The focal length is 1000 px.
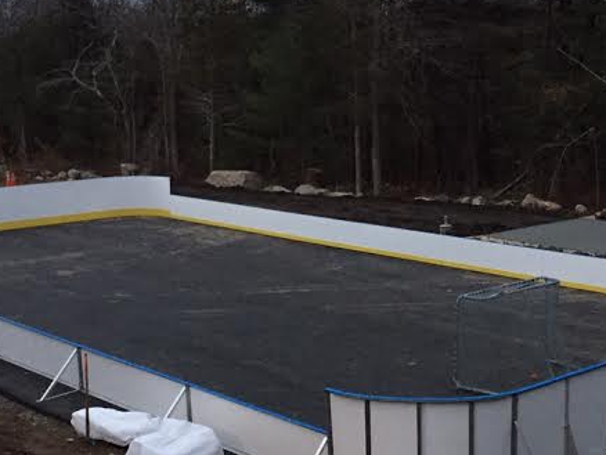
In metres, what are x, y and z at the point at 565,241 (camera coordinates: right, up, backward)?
(5.96, -0.31, -22.64)

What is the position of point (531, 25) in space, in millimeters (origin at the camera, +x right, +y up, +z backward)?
(8084, 7130, -35222)

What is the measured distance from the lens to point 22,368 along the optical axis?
14877 millimetres

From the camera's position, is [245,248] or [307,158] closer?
[245,248]

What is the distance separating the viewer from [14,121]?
56.2m

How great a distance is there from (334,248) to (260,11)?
78.0 feet

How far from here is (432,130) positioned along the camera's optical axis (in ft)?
131

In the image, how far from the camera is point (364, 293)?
1967cm

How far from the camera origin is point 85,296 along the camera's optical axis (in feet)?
65.0

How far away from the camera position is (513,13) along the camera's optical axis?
3583cm

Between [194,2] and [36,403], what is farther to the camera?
[194,2]

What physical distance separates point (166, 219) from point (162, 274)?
8.46 meters

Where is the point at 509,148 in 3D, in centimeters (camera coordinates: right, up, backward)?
(772, 294, -3723)

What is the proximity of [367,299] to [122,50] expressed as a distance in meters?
35.4

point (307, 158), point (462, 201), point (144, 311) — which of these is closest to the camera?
point (144, 311)

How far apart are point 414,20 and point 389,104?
4.13 meters

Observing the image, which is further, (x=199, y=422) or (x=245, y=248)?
(x=245, y=248)

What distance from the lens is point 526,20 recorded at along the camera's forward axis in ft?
117

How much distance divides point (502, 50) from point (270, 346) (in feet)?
74.8

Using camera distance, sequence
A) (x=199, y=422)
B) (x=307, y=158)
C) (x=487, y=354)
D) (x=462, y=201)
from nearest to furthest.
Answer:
1. (x=199, y=422)
2. (x=487, y=354)
3. (x=462, y=201)
4. (x=307, y=158)

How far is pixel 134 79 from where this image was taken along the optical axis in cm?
5048

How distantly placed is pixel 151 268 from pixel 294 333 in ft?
22.6

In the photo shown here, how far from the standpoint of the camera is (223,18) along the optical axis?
145 ft
